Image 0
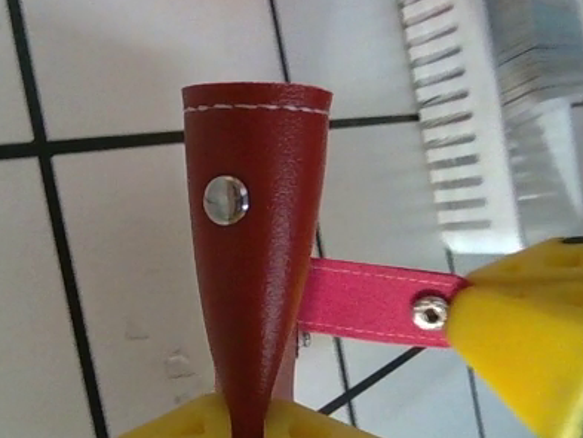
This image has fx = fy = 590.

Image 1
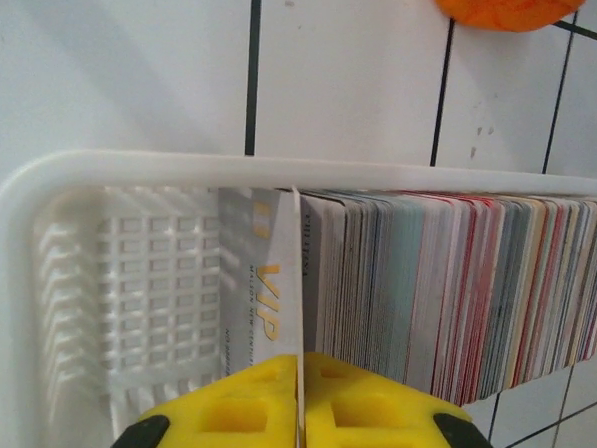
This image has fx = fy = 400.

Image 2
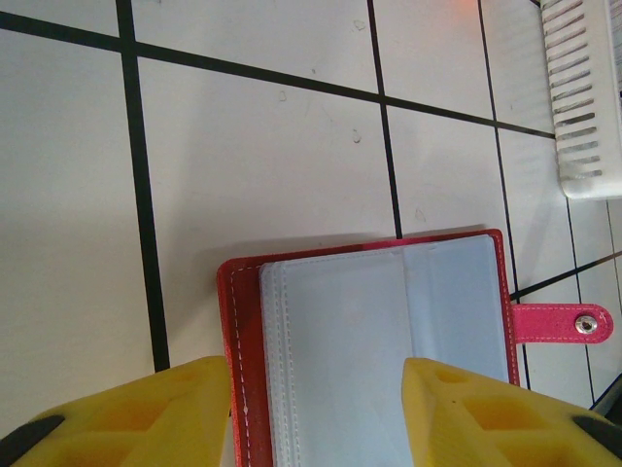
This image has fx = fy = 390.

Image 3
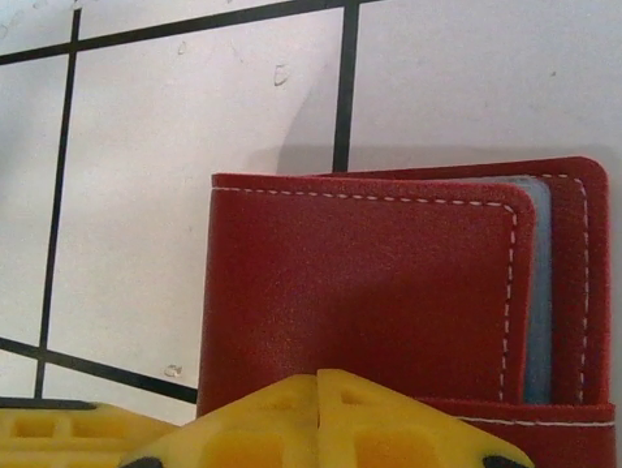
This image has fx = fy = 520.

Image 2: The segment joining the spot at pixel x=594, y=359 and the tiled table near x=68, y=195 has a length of 13.9 inches.
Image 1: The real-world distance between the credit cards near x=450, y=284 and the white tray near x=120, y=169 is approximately 4.3 inches.
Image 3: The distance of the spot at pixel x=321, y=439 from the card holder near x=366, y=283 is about 1.1 inches.
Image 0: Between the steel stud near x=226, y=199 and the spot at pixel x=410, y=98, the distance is 8.7 inches.
